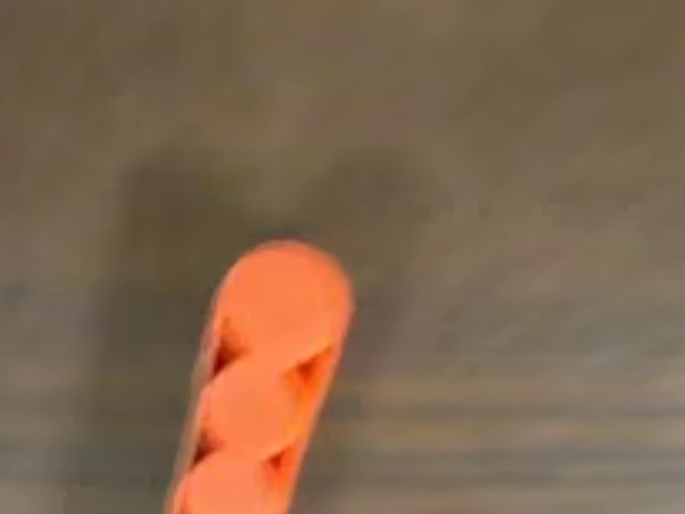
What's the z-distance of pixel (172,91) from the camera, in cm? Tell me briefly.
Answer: The distance between the lens and pixel (172,91) is 18.5 cm.
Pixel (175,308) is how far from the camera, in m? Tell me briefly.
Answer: Seen from the camera, pixel (175,308) lies at a depth of 0.185 m.
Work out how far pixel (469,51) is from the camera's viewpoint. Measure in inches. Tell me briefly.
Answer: The distance from the camera to pixel (469,51) is 7.3 in.
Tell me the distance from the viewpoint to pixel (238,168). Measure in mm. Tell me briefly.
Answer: In this image, the depth of pixel (238,168) is roughly 185 mm.
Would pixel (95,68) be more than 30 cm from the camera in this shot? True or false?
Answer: False
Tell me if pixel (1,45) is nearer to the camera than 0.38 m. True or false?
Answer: True
